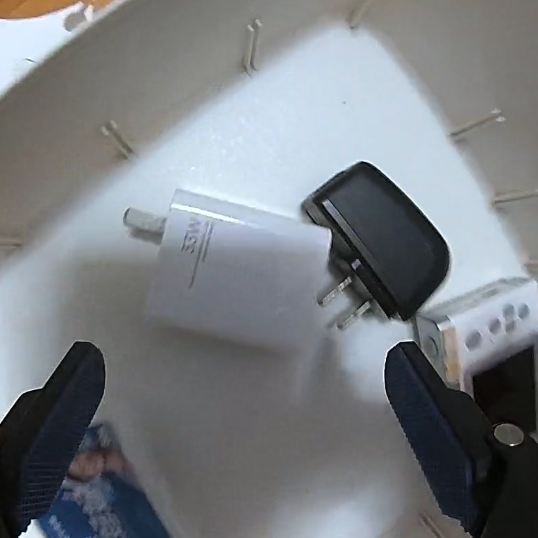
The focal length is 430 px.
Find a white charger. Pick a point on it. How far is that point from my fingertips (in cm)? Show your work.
Where the fingertips would meet: at (240, 346), depth ≈ 13.1 cm
White charger: at (241, 273), depth ≈ 13.6 cm
Forward = object depth - fingertip depth = 13.6 - 13.1 = 0.5 cm
Right of the fingertips ≈ 0.0 cm
Down from the fingertips ≈ -2.3 cm
Distance = √(forward² + right² + down²) = √(0.5² + 0.0² + (-2.3)²) = 2.4 cm
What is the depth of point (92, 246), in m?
0.158
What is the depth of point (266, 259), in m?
0.137
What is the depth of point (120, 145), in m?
0.144
